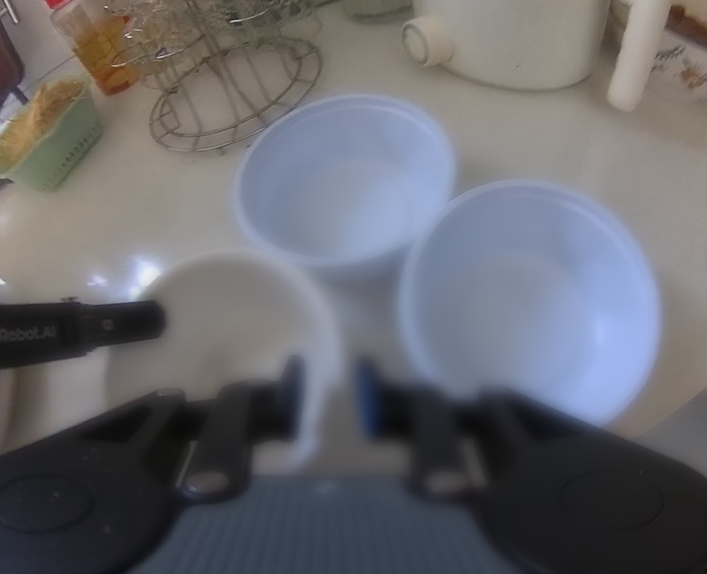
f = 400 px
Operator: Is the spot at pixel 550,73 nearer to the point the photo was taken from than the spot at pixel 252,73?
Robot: Yep
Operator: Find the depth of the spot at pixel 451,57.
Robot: 26.6 cm
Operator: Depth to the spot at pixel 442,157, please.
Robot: 19.8 cm
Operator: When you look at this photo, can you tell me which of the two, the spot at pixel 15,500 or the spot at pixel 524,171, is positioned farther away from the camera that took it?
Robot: The spot at pixel 524,171
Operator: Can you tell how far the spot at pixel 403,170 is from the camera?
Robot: 24.8 cm
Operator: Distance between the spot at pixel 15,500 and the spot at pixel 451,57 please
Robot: 33.1 cm
